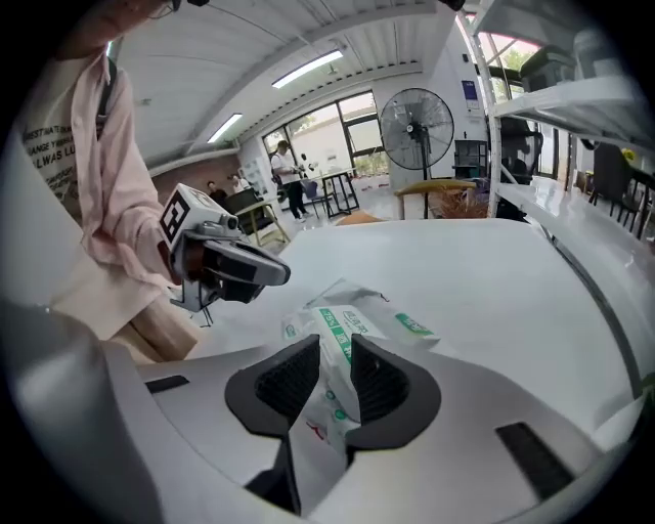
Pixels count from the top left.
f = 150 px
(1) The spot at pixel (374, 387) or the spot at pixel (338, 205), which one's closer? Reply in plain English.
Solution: Looks like the spot at pixel (374, 387).
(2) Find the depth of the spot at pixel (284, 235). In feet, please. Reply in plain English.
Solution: Maybe 6.7 feet.
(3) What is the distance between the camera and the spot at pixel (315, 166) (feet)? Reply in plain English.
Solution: 12.3 feet from the camera.
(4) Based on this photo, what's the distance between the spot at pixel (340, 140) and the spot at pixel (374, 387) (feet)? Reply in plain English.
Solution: Best guess: 14.9 feet.
